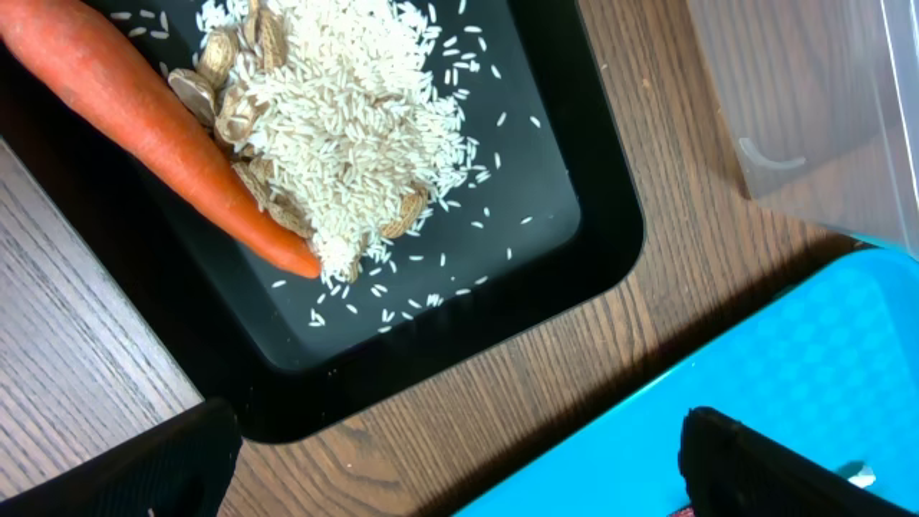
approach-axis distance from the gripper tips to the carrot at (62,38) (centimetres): 9
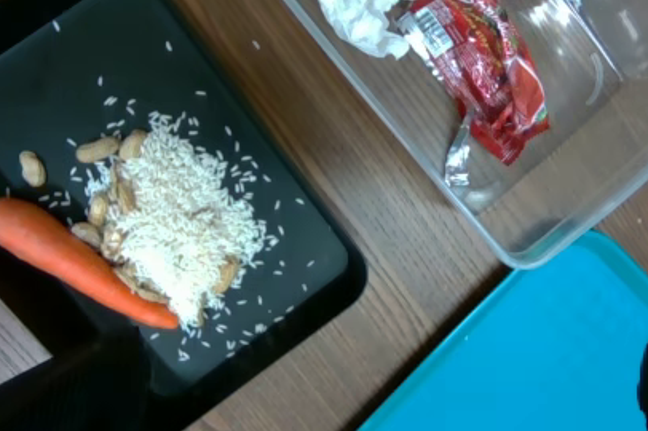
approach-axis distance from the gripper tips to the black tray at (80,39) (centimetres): 26
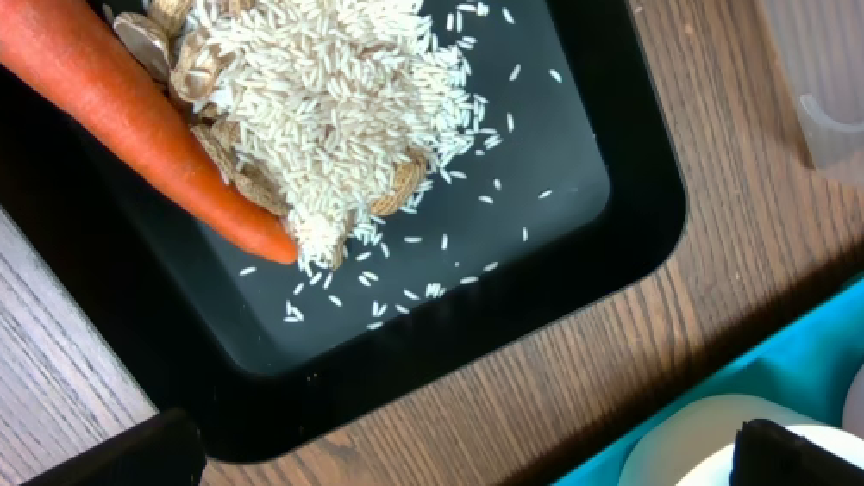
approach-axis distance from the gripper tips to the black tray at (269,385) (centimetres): 10
